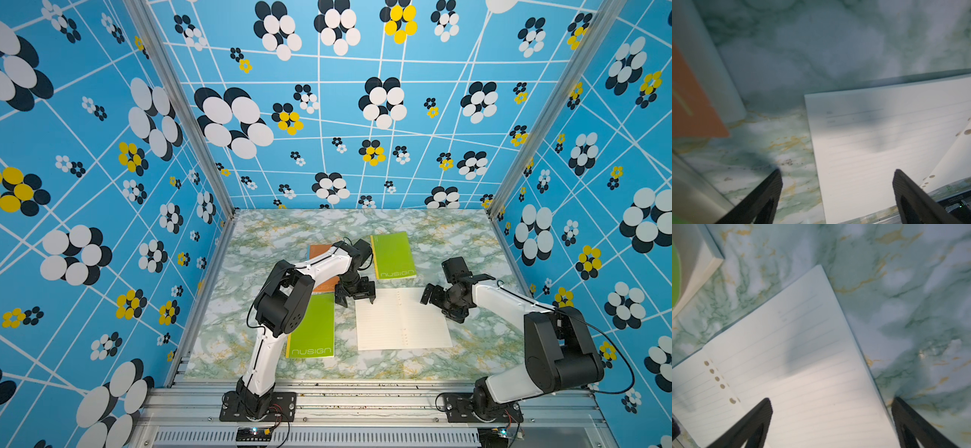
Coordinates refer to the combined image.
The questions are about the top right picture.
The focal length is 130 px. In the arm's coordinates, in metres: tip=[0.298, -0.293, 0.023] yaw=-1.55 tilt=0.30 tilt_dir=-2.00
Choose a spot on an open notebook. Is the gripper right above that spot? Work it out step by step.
Open notebook: at (892, 136)
Where the gripper would land: (830, 164)
Error right in the picture ≈ 0.052 m
Error up in the picture ≈ 0.019 m
Picture right, in the arm's axes = (cos(yaw), sin(yaw)) = (cos(-1.55), sin(-1.55)) = (0.021, -1.000)
Picture up, in the arm's axes = (-sin(yaw), cos(yaw)) = (1.000, 0.021)
Move = error right × picture right + error up × picture up = 0.052 × (0.021, -1.000) + 0.019 × (1.000, 0.021) = (0.020, -0.052) m
Goal = tip + move = (0.298, -0.293) + (0.020, -0.052) = (0.318, -0.345) m
Length of the move = √(0.020² + (-0.052)²) = 0.056 m
Lined up (within 0.02 m)? 0.056 ≥ 0.02, so no
